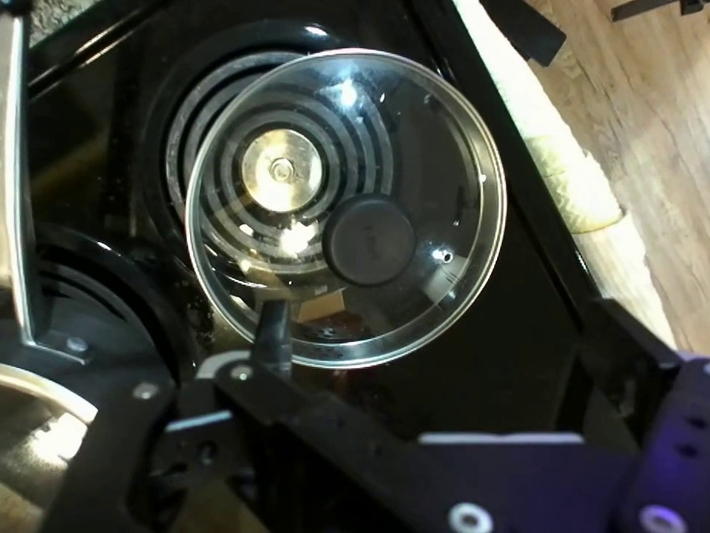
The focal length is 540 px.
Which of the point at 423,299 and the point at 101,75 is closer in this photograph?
the point at 101,75

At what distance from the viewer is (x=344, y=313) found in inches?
15.66

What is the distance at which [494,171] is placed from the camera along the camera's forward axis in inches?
14.12

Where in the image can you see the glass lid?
(370, 237)

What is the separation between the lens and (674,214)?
4.787 feet

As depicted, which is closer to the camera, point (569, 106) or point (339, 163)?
point (339, 163)

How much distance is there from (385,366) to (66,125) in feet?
0.91

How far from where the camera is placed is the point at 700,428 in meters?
0.09

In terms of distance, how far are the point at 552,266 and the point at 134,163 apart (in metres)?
0.31

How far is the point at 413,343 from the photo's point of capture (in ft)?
1.25

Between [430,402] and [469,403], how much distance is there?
32 mm

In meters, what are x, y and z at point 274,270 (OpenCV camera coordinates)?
(-0.057, 0.003, 0.377)

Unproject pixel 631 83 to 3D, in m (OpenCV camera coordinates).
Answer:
(0.677, -0.449, 1.352)

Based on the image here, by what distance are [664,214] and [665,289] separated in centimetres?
21.3

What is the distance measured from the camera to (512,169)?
38.5cm

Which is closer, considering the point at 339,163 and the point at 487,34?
the point at 339,163

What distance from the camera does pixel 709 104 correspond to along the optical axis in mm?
1397

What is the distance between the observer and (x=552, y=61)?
130.7 centimetres
